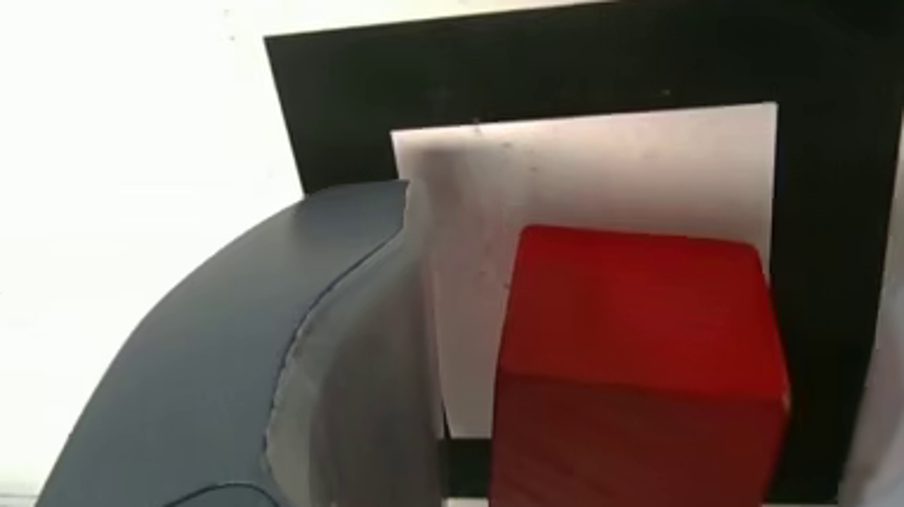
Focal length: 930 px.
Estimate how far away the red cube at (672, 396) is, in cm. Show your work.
Actual size ≈ 3.9 cm
Edge pixels: (495, 386), (787, 404)
Apparent size = √((787 - 495)² + (404 - 386)²) = 293 px
Distance = focal length · actual size / apparent size = 930 · 3.9 / 293 = 12.4 cm
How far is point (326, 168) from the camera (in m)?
0.161
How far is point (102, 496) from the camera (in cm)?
7.6
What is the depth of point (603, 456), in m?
0.130
